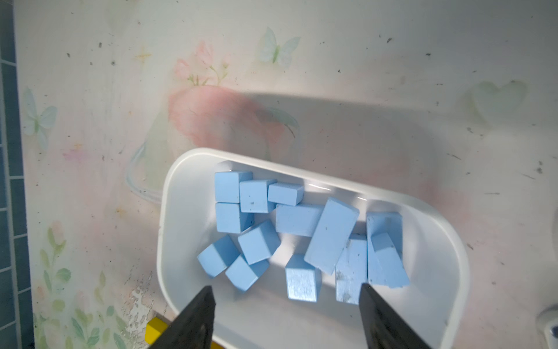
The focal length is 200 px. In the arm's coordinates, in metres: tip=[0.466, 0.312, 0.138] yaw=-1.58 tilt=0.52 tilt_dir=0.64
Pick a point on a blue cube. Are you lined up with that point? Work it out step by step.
Blue cube: pixel (301, 279)
Going straight down, the gripper lands at: (315, 234)
Error right in the picture ≈ -0.013 m
Error up in the picture ≈ -0.043 m
Picture right, in the arm's axes = (cos(yaw), sin(yaw)) = (cos(-1.58), sin(-1.58)) = (-0.009, -1.000)
Picture up, in the arm's axes = (-sin(yaw), cos(yaw)) = (1.000, -0.009)
Move = error right × picture right + error up × picture up = -0.013 × (-0.009, -1.000) + (-0.043) × (1.000, -0.009) = (-0.043, 0.013) m
Target = tip + move = (0.466, 0.312) + (-0.043, 0.013) = (0.423, 0.325) m
Length of the move = √((-0.043)² + 0.013²) = 0.045 m
Lined up (within 0.02 m)? 0.045 ≥ 0.02, so no
